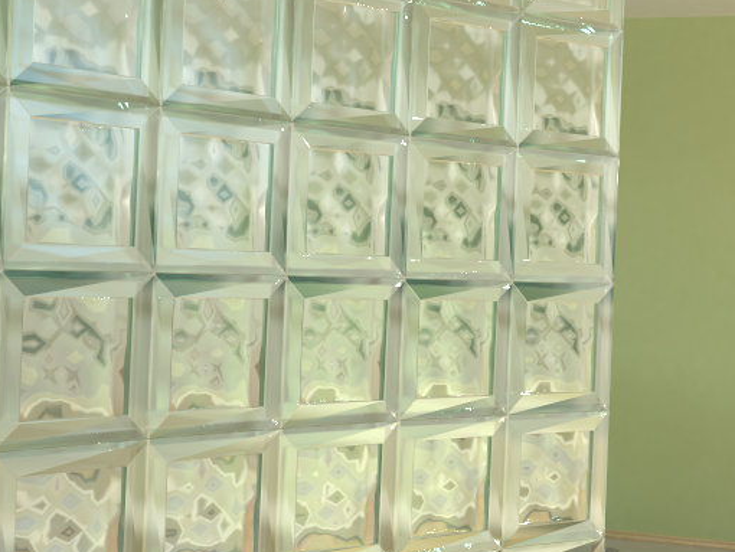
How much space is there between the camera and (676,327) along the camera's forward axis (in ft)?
27.5

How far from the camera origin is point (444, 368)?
1.84 m

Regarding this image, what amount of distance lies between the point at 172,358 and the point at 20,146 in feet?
1.04

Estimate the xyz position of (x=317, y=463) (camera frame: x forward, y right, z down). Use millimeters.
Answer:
(1723, -66, 251)

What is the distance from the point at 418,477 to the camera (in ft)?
5.98

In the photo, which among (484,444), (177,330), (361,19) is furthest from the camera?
(484,444)

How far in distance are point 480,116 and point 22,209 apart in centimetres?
71

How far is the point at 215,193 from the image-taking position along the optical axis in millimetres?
1611

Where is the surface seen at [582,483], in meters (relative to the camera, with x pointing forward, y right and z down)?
(1.98, 0.34, 0.32)

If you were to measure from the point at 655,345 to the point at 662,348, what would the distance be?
0.05 m

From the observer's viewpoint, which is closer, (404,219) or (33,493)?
(33,493)

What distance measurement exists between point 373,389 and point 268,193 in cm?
32

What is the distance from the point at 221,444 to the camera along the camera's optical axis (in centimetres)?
162

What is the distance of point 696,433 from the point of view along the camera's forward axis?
27.4 ft

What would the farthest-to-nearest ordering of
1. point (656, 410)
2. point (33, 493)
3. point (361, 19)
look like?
point (656, 410) > point (361, 19) > point (33, 493)

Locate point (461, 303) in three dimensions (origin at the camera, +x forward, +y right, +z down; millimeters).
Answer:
(1856, 138, 40)

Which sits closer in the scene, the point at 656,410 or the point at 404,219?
the point at 404,219

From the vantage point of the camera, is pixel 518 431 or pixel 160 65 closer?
pixel 160 65

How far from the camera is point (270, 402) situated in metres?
1.67

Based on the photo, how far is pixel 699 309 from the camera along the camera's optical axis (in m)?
8.34

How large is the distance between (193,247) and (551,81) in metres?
0.65

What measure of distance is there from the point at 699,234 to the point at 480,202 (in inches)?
267

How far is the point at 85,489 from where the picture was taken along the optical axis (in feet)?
4.95
